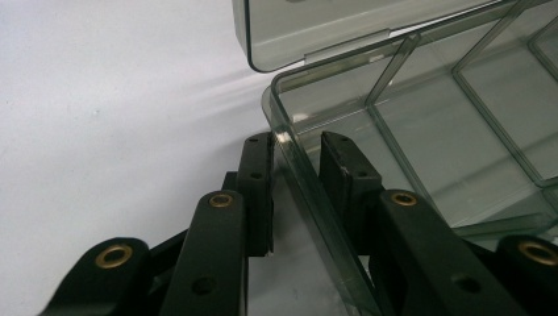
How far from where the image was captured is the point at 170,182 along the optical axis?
11.0 cm

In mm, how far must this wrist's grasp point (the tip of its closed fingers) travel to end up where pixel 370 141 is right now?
31

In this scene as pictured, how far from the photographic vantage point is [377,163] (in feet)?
0.383

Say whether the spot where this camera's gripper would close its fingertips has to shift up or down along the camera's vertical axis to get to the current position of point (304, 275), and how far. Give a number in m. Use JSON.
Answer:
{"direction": "down", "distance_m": 0.040}

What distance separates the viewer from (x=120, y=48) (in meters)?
0.129

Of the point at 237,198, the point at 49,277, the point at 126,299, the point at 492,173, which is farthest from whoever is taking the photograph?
the point at 492,173

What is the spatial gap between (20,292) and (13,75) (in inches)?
3.48

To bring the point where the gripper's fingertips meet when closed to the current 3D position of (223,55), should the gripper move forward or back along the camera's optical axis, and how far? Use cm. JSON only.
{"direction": "forward", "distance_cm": 2.0}

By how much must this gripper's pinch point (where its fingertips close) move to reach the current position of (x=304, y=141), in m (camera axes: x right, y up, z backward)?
(0.001, 0.009, -0.006)

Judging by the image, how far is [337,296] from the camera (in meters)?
0.099

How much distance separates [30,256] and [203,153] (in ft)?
0.222

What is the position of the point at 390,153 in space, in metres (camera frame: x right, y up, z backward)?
(0.046, 0.002, -0.119)

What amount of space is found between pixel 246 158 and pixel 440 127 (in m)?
0.091

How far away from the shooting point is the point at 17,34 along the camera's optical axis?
128 mm

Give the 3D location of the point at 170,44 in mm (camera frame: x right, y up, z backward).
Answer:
(-50, 53, -132)

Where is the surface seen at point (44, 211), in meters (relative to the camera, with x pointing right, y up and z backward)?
(-0.085, -0.019, -0.103)

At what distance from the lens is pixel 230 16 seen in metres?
0.140

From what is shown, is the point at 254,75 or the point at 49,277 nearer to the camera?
the point at 49,277

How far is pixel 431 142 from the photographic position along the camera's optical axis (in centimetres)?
12.2

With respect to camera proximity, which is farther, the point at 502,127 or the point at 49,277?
the point at 502,127

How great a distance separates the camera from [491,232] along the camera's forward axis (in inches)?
4.14

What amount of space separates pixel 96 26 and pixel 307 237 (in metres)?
0.135

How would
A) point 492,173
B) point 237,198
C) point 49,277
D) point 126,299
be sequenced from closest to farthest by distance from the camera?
point 126,299
point 237,198
point 49,277
point 492,173

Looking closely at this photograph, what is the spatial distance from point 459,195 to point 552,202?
3.7 cm

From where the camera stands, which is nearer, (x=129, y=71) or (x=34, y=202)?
(x=34, y=202)

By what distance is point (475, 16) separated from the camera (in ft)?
0.323

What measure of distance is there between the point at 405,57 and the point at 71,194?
0.133 metres
